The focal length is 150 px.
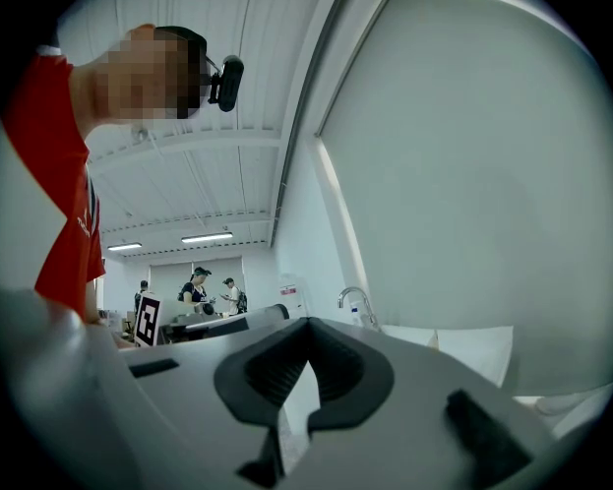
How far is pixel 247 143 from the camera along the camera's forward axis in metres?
1.384

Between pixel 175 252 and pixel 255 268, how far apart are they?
273.8 cm

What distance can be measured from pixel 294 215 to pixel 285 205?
1.878ft

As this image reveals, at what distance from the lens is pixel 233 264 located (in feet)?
14.248

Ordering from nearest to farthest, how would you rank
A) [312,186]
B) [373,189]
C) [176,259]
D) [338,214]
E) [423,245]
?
[423,245] < [373,189] < [338,214] < [312,186] < [176,259]

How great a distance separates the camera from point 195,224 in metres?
2.698

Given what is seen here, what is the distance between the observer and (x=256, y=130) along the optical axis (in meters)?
1.410

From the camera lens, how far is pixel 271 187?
8.083 ft

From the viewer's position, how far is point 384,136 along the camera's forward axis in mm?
651

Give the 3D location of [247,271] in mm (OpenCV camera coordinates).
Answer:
(-1787, 788, 4279)

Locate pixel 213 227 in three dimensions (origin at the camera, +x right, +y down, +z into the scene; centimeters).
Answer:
(-221.8, -41.2, 318.0)

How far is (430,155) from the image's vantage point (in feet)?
1.490

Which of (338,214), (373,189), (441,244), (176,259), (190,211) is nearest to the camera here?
(441,244)

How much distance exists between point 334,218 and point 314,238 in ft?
1.141

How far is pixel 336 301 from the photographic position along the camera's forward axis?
1.052 metres

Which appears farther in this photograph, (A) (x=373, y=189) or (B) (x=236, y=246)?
(B) (x=236, y=246)

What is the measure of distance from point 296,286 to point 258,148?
1.847m

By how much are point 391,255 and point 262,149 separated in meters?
1.926

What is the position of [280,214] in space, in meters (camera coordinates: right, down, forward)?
(-0.506, -0.613, 2.875)

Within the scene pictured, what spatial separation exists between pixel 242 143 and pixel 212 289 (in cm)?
420.5

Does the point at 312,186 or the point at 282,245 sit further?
the point at 282,245

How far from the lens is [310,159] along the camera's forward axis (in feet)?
3.991

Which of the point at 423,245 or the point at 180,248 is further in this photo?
the point at 180,248
